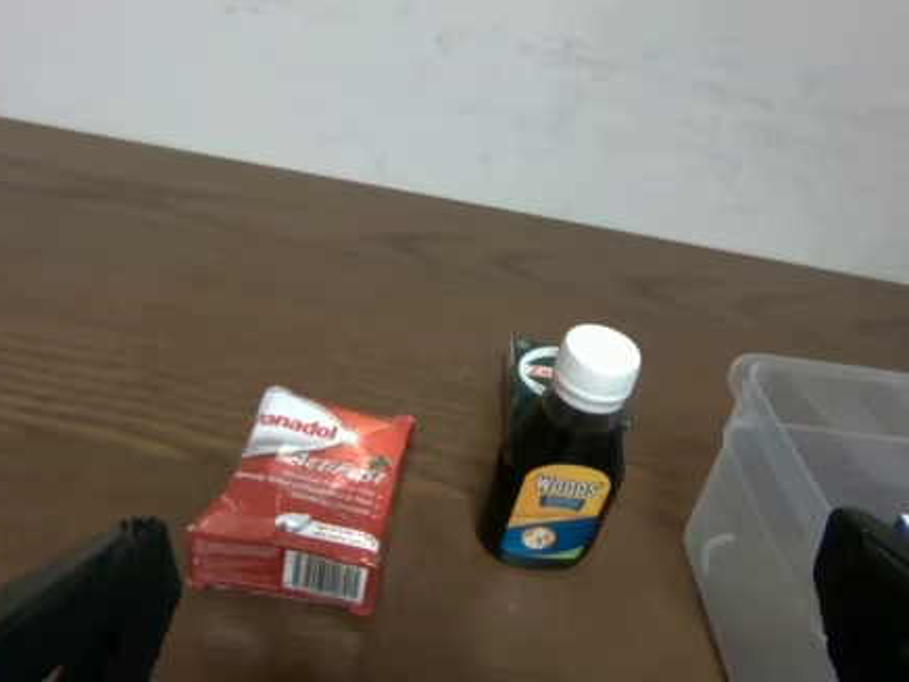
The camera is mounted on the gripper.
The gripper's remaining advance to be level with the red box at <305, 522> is 12 cm.
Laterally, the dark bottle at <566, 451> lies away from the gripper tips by 3 cm to the right.
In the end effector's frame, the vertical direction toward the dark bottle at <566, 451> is down.
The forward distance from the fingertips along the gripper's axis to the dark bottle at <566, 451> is 14 cm.
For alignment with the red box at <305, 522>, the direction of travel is left.
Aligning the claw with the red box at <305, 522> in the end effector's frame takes 6 cm to the left and 11 cm down.
